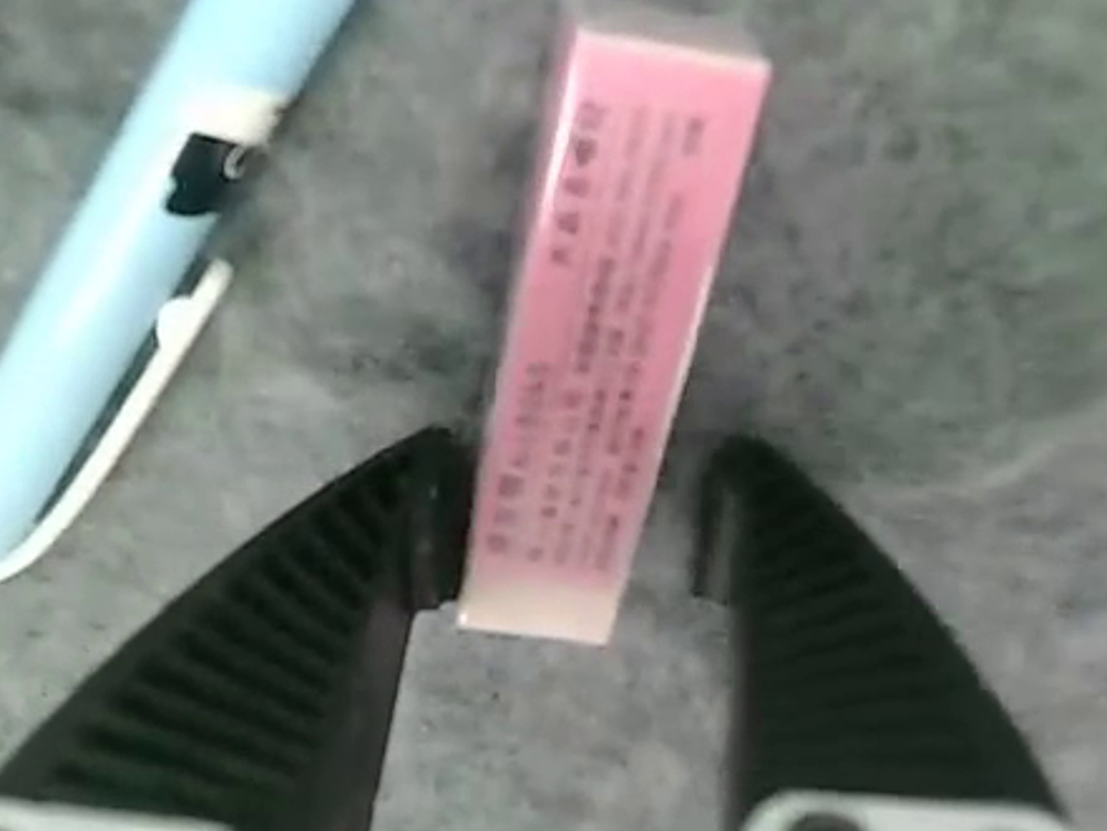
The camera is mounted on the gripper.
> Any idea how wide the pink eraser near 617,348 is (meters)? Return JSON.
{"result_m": 0.017}
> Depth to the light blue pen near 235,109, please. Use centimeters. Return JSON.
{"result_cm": 9.4}
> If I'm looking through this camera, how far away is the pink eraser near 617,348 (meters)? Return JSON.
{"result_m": 0.102}
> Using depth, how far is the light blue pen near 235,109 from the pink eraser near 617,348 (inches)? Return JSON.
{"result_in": 1.5}
